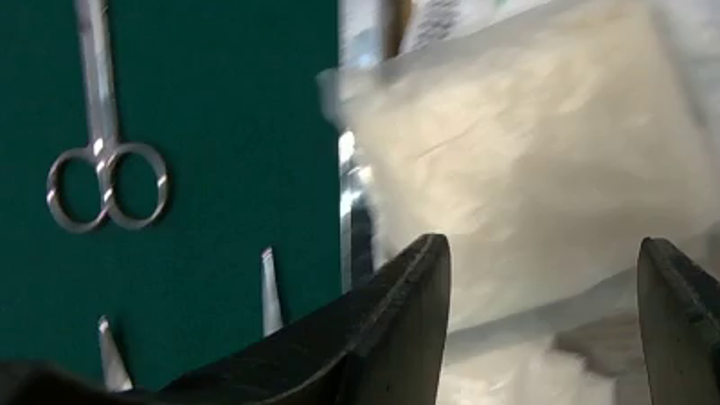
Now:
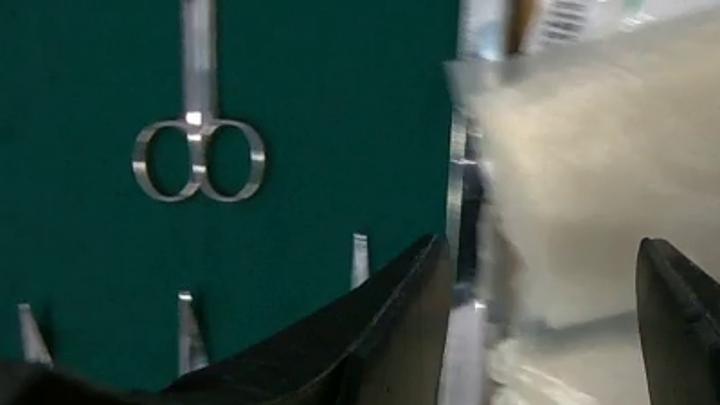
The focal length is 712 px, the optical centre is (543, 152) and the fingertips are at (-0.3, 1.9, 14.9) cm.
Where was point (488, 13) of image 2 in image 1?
[366, 18]
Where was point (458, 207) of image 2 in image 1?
[348, 218]
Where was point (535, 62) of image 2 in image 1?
[406, 64]
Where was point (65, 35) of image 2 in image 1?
out of view
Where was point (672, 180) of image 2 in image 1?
[548, 175]
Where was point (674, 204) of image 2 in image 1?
[553, 199]
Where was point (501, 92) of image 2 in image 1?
[377, 98]
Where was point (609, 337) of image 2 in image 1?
[508, 338]
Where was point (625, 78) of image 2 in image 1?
[492, 73]
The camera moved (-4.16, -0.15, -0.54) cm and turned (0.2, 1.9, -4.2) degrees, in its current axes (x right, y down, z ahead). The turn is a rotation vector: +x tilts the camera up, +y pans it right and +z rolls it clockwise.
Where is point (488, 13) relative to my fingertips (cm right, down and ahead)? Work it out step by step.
Match in image 1: (366, 18)
Lens distortion: small
With the camera's turn undone = (366, 18) rotated by (-0.2, -1.9, 4.2) degrees = (351, 6)
Disparity in x = 351 − 488 = -137 px
Pixels from centre = 351 − 543 = -192 px
Depth = (focal length × move right − pixels from centre × move ahead) / disparity = (712 × (-4.16) − (-192) × (-0.54)) / (-137) = (-2961.92 − 103.68) / (-137) = -3065.6 / (-137) = 22.4 cm
Right of the camera = (x − centre x) × depth / focal length = (488 − 543) × 22.4 / 712 = -1.7 cm
Down from the camera = (y − centre y) × depth / focal length = (13 − 152) × 22.4 / 712 = -4.4 cm
Offset = (right, down, depth) − fingertips = (-1.7, -4.4, 22.4) − (-0.3, 1.9, 14.9) = (-1.4, -6.3, 7.5) cm
Is that point where the fingertips would close? no
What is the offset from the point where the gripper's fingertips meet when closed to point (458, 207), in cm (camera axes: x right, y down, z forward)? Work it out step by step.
Match in image 1: (348, 218)
Lens distortion: small
With the camera's turn undone = (348, 218) rotated by (-0.2, -1.9, 4.2) degrees = (318, 206)
Disparity in x = 318 − 458 = -140 px
Pixels from centre = 318 − 543 = -225 px
Depth = (focal length × move right − pixels from centre × move ahead) / disparity = (712 × (-4.16) − (-225) × (-0.54)) / (-140) = (-2961.92 − 121.5) / (-140) = -3083.42 / (-140) = 22.0 cm
Right of the camera = (x − centre x) × depth / focal length = (458 − 543) × 22.0 / 712 = -2.6 cm
Down from the camera = (y − centre y) × depth / focal length = (207 − 152) × 22.0 / 712 = 1.7 cm
Offset = (right, down, depth) − fingertips = (-2.6, 1.7, 22.0) − (-0.3, 1.9, 14.9) = (-2.3, -0.2, 7.1) cm
Is that point where the fingertips would close? no
